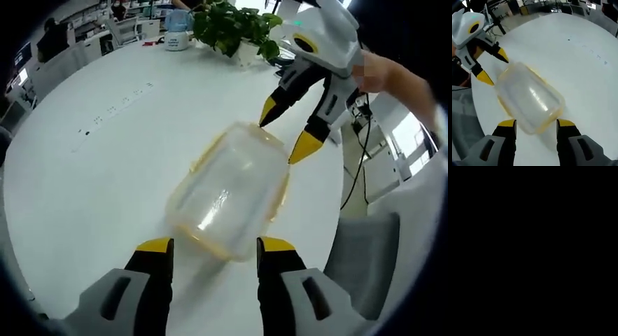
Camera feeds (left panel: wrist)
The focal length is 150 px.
<question>depth check: point (320, 158) vs the broad white round table at (105, 161), which is farther
Use a full sentence.</question>
<answer>Between point (320, 158) and the broad white round table at (105, 161), the more distant from the lens is point (320, 158).</answer>
<question>How far apart are point (320, 158) and the broad white round table at (105, 161) in real space, point to point in inches? Use a full sentence.</question>
<answer>Measured point to point, point (320, 158) and the broad white round table at (105, 161) are 19.5 inches apart.</answer>
<question>What's the distance to point (185, 143) from the camera position in inches? Tell me briefly.</question>
<answer>Point (185, 143) lies at roughly 10.3 inches from the camera.</answer>
<question>Check if point (231, 95) is closer to camera than point (234, 287). Return a boolean.</question>
<answer>False</answer>
<question>Quick one: depth of point (311, 117) in inches? Tell me briefly.</question>
<answer>Point (311, 117) lies at roughly 5.5 inches from the camera.</answer>
